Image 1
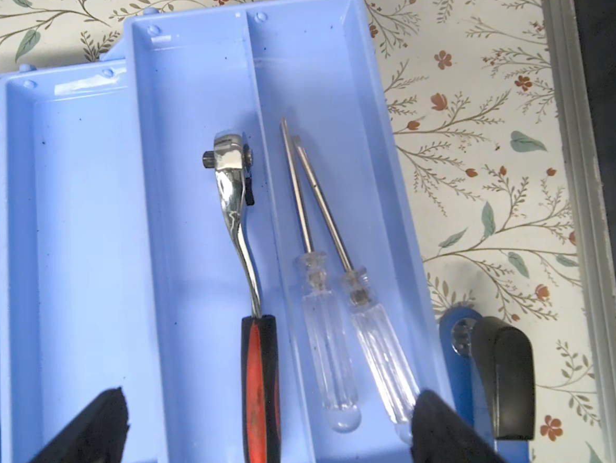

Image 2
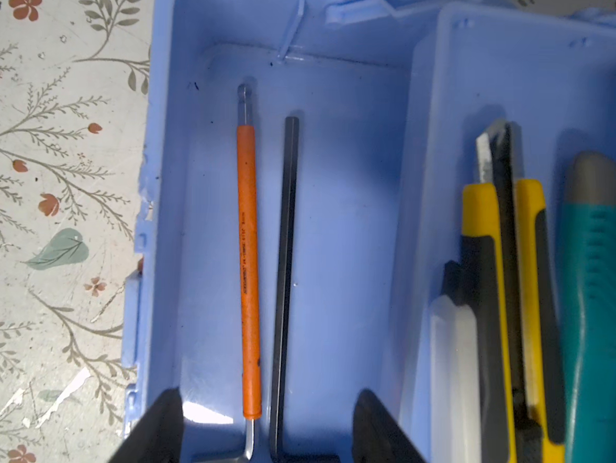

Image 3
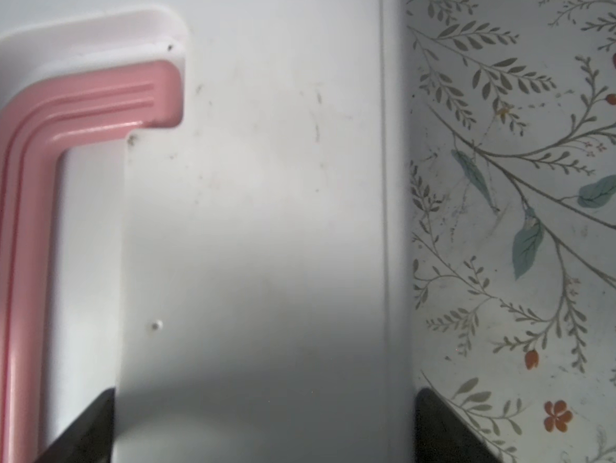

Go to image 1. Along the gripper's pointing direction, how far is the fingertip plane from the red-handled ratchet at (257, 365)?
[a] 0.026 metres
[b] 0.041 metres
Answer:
b
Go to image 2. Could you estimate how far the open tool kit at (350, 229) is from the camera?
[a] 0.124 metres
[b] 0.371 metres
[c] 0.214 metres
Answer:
c
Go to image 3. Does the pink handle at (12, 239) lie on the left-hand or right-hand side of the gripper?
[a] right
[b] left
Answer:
b
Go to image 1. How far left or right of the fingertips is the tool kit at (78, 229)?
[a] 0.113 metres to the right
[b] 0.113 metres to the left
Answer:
b
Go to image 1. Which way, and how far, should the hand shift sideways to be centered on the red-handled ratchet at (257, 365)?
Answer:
0.003 metres to the left
